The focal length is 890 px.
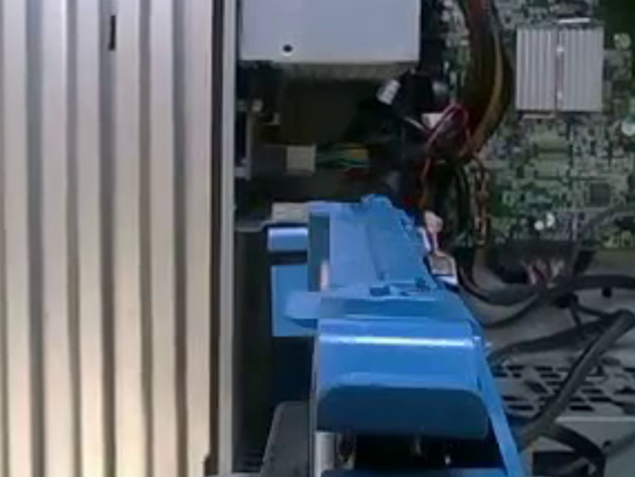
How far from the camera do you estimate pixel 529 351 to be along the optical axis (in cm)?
46.2

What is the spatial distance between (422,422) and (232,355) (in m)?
0.21

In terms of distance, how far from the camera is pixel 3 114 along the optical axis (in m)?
0.47

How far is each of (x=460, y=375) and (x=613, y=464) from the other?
310mm

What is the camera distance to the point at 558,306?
0.46 meters

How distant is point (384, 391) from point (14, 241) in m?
0.41

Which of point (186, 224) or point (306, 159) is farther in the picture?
point (186, 224)

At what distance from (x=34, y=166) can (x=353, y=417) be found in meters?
0.40

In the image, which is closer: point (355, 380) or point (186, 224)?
point (355, 380)

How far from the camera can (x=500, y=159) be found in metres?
0.45

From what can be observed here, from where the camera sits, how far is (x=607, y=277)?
460mm

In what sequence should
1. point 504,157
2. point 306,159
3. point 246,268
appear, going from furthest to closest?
point 504,157
point 306,159
point 246,268

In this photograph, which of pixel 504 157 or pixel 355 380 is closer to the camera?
pixel 355 380

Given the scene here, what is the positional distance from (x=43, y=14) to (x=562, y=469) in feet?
1.12

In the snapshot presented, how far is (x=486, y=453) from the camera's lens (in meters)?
0.11

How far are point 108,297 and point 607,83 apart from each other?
0.29 m

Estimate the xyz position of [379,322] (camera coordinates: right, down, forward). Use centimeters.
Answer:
(0.8, 1.1, 11.7)

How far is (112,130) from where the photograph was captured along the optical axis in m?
0.47

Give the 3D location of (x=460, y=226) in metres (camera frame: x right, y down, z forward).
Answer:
(0.067, -0.006, 0.421)

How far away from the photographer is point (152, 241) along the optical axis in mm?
482

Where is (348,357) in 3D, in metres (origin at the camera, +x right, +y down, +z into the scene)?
(0.004, 0.014, 0.109)

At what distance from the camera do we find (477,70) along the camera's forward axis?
0.38 metres

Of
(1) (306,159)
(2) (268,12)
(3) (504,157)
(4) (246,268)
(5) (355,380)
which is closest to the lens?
(5) (355,380)
